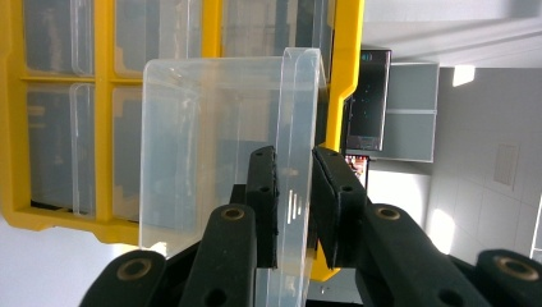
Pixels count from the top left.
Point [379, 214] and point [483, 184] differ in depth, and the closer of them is point [379, 214].
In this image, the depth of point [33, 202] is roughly 26 cm.
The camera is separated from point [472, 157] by 241 cm.
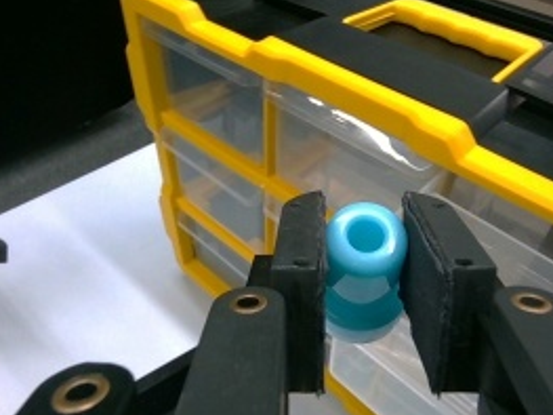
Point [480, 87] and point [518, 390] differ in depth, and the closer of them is point [518, 390].
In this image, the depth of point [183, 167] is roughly 42 cm.
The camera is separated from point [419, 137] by 20 cm.
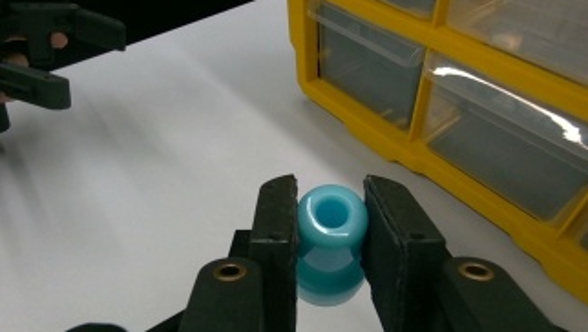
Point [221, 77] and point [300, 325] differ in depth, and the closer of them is point [300, 325].
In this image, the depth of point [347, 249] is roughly 9 cm.
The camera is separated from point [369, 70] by 33 cm.
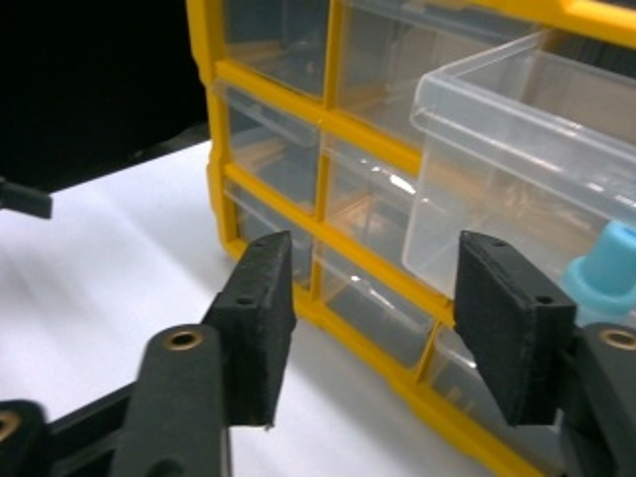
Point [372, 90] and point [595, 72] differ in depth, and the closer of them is point [595, 72].
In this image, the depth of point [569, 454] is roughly 7 cm.
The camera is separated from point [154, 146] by 163 cm.
